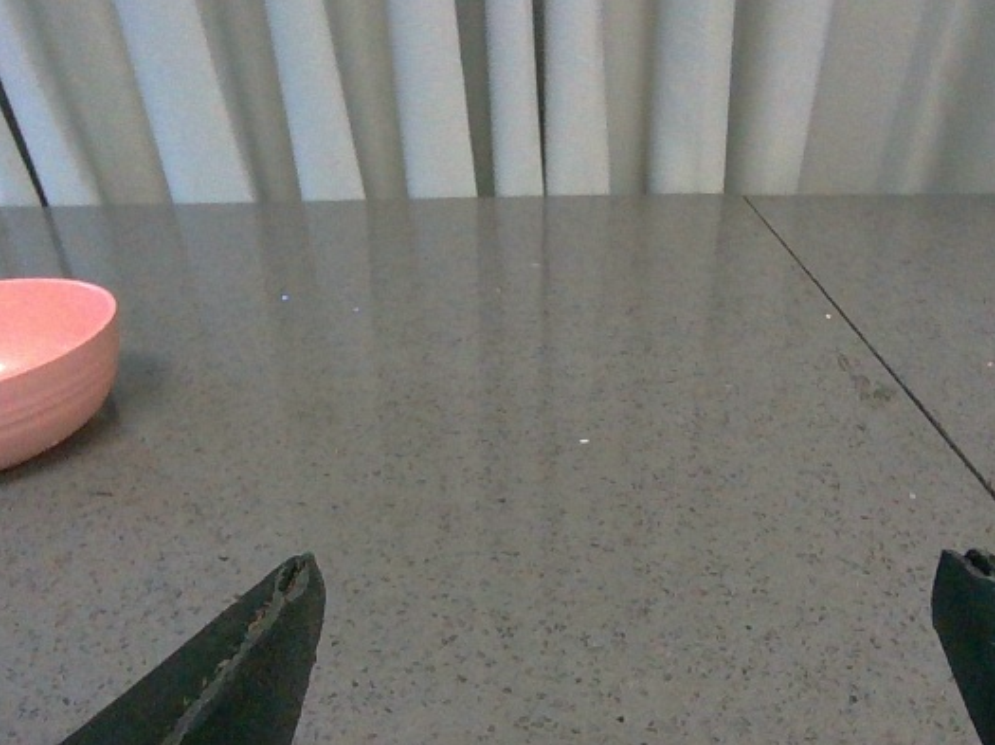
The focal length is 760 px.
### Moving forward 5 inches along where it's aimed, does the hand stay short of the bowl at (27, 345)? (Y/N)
Y

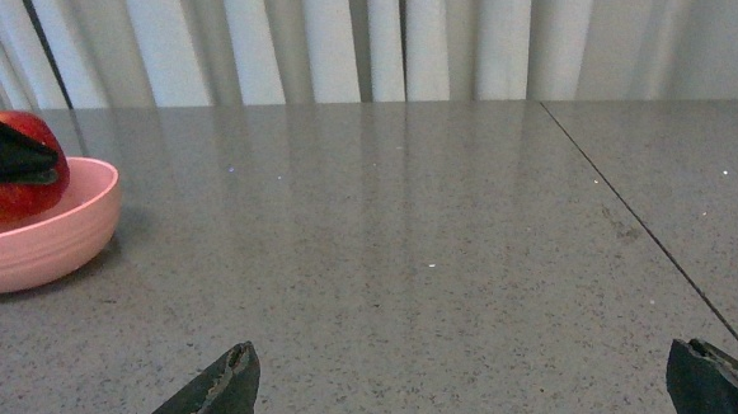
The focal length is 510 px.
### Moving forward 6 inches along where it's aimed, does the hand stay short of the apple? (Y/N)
Y

